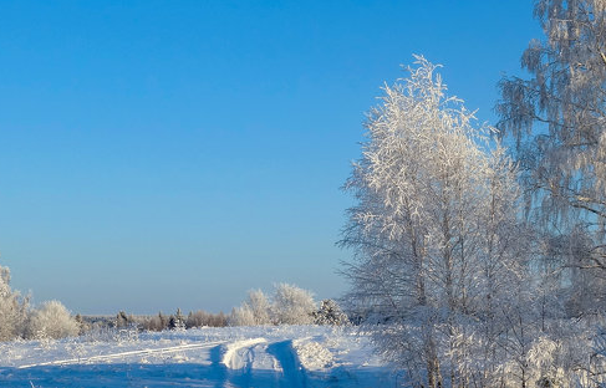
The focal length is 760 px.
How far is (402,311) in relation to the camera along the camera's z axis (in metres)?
18.9

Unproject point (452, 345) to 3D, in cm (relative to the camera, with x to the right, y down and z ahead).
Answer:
(340, 352, 1798)

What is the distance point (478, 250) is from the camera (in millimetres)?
18646

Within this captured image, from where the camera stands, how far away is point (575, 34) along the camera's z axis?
67.0 feet

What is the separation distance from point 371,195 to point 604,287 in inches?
241

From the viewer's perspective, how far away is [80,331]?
65771 mm

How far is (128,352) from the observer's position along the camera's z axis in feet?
91.5

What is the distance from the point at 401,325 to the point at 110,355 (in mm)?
12600

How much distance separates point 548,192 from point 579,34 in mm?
4098

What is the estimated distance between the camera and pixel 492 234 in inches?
737

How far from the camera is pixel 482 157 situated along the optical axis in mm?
19292

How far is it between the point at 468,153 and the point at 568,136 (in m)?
3.00

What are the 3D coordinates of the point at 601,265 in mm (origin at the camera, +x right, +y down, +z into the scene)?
(7191, 1772, 19386)

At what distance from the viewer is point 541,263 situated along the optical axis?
19632 mm

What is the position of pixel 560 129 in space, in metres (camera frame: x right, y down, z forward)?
(6.51, -1.61, 20.38)

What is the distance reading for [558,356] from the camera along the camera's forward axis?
18.4 meters

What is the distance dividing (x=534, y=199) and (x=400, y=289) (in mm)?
4290

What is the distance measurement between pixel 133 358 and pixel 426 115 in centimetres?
1354
